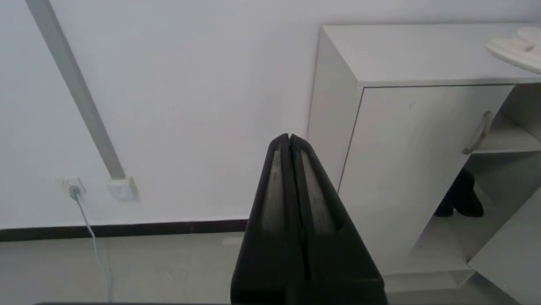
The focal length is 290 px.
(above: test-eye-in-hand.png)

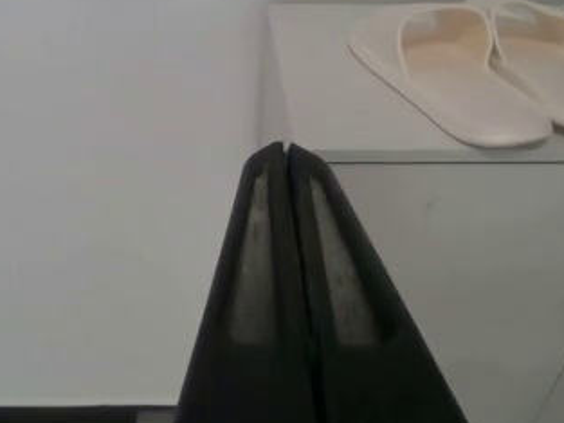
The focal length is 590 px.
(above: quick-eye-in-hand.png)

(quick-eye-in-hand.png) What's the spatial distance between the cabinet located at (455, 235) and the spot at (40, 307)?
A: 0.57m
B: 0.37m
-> A
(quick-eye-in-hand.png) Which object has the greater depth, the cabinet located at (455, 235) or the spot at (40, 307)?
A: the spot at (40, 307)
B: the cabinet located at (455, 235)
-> A
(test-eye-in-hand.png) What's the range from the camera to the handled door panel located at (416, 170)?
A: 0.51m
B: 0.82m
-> A
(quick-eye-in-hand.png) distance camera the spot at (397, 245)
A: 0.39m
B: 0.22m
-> A
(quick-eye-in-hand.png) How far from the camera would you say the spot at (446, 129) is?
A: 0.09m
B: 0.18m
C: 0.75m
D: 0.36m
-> D
